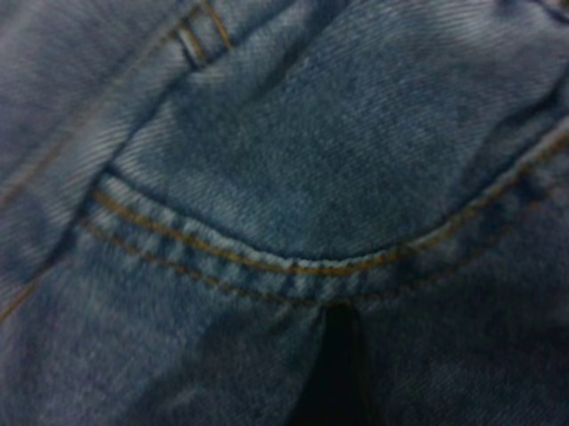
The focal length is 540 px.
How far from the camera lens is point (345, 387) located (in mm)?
91

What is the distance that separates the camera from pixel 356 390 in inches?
3.54

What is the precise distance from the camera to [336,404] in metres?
0.086

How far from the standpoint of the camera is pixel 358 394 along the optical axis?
0.089m
